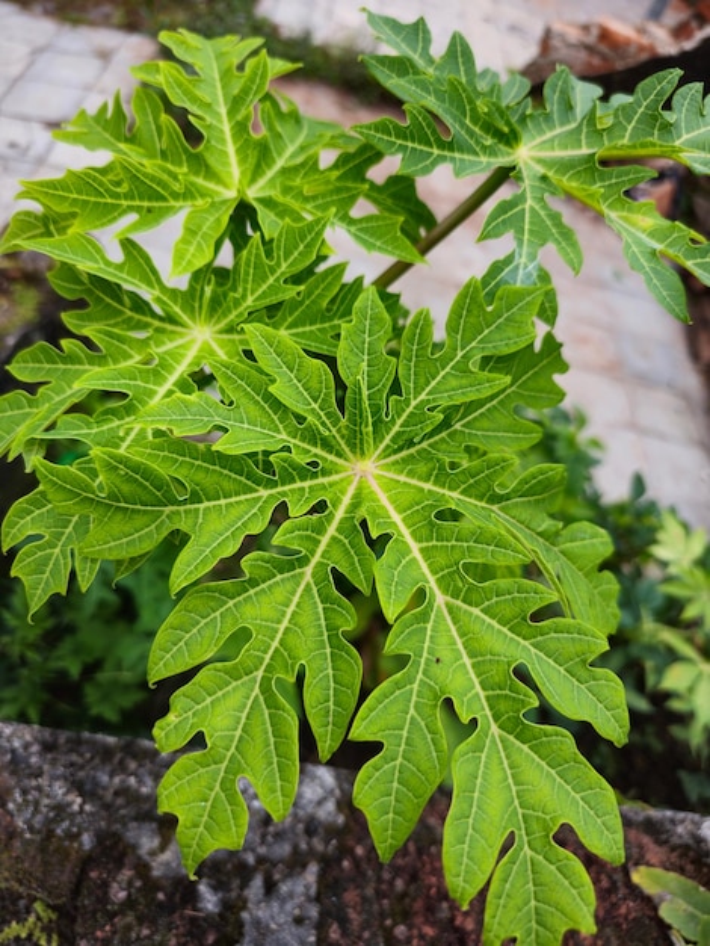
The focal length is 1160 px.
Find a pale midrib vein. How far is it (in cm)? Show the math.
Location: (446, 617)
Endpoints: (370, 475), (518, 813)
Span in the image = √((518 − 370)² + (813 − 475)²) = 369 px
True span ≈ 22.0 cm
Distance from the camera = focal length × true span / span in the image = 1160 × 22.0 / 369 = 69.2 cm
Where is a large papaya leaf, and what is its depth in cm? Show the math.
Location: (414, 581)
Endpoints: (246, 327), (564, 925)
Span in the image = √((564 − 246)² + (925 − 327)²) = 677 px
True span ≈ 39.9 cm
Distance from the camera = focal length × true span / span in the image = 1160 × 39.9 / 677 = 68.4 cm
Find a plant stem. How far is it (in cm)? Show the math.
Location: (447, 224)
Endpoints: (378, 286), (512, 168)
Span in the image = √((512 − 378)² + (286 − 168)²) = 179 px
True span ≈ 13.5 cm
Distance from the camera = focal length × true span / span in the image = 1160 × 13.5 / 179 = 87.5 cm
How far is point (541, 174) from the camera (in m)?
0.804
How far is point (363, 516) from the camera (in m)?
0.714
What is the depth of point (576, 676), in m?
0.678
